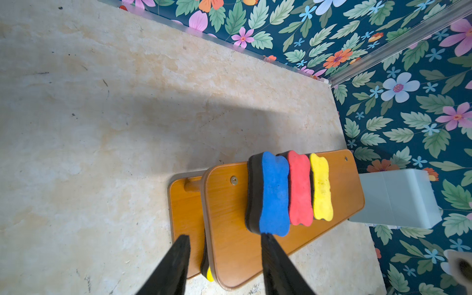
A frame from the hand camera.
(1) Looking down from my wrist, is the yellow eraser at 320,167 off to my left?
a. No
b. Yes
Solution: a
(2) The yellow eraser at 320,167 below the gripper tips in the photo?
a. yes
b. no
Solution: b
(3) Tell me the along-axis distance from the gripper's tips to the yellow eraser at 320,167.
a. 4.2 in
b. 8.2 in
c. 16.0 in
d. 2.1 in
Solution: a
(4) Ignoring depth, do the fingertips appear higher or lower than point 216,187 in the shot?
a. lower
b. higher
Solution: a
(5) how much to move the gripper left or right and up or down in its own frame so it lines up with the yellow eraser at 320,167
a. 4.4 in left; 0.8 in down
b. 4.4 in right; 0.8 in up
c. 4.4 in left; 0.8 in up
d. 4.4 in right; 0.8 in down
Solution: d
